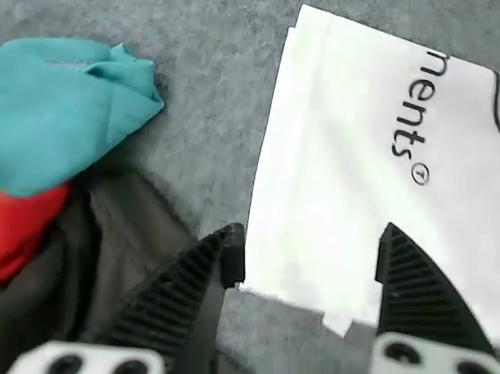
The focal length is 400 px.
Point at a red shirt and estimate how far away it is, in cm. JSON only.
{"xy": [18, 224], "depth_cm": 16.4}
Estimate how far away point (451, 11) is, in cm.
20.3
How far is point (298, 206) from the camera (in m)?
0.211
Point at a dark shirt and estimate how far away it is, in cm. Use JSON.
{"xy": [111, 243], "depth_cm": 18.6}
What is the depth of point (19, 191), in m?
0.166
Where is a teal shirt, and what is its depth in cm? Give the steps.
Location: (60, 102)
Opposite edges: (76, 38), (76, 174)
Span in the image = 174 − 38 = 136 px
Actual span ≈ 6.4 cm
Depth = focal length × actual span ÷ span in the image = 400 × 6.4 ÷ 136 = 18.8 cm
